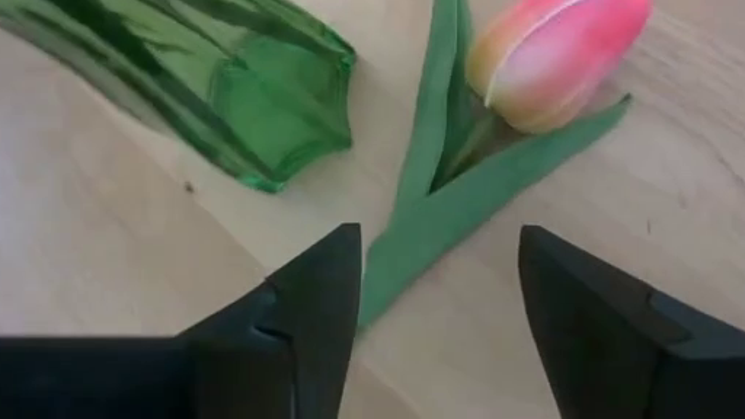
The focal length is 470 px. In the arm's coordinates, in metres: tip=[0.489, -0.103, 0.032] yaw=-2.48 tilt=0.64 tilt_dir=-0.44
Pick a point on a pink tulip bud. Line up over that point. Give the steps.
Pink tulip bud: at (559, 38)
Spot straight below the gripper: (474, 244)
Gap right in the picture ≈ 0.028 m
Gap up in the picture ≈ 0.046 m
Picture right, in the arm's axes = (cos(yaw), sin(yaw)) = (cos(-2.48), sin(-2.48)) = (-0.789, -0.614)
Picture up, in the arm's axes = (-sin(yaw), cos(yaw)) = (0.614, -0.789)
Move = gap right * picture right + gap up * picture up = 0.028 * (-0.789, -0.614) + 0.046 * (0.614, -0.789) = (0.006, -0.053) m
Target = tip + move = (0.489, -0.103) + (0.006, -0.053) = (0.495, -0.156) m
Distance to move = sqrt(0.006^2 + (-0.053)^2) = 0.053 m
Lined up to begin with (within 0.02 m)? 0.053 >= 0.02, so no
